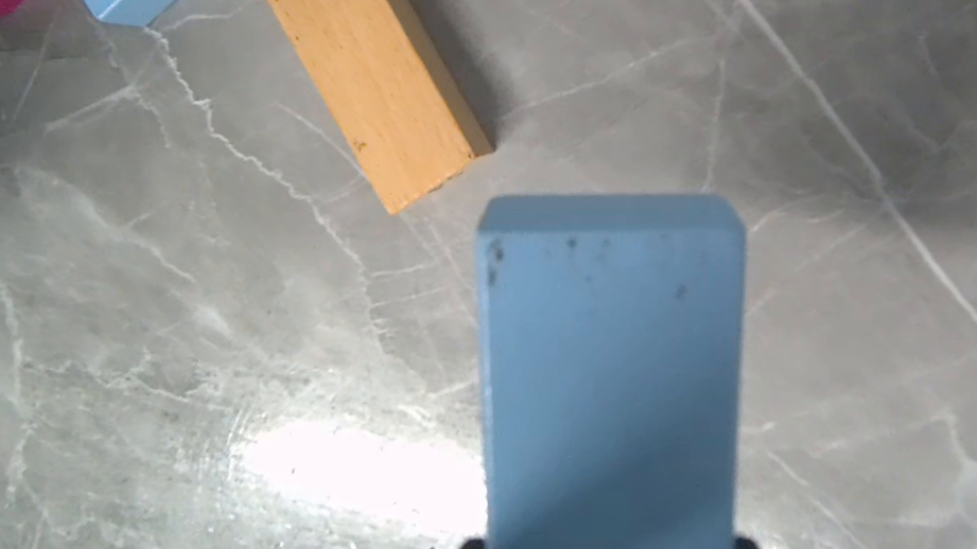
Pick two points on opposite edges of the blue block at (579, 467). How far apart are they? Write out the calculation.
True size: about 2.8 cm
Opposite edges: (486, 467), (734, 467)
Size in the image = 734 - 486 = 248 px
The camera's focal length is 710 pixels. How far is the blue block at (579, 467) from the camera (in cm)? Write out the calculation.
Depth = focal length * true size / size in the image = 710 * 2.8 / 248 = 8.0 cm
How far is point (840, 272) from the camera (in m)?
0.161
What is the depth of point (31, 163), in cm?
19.3
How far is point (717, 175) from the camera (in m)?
0.163
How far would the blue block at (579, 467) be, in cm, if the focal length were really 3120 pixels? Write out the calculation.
Depth = focal length * true size / size in the image = 3120 * 2.8 / 248 = 35.2 cm
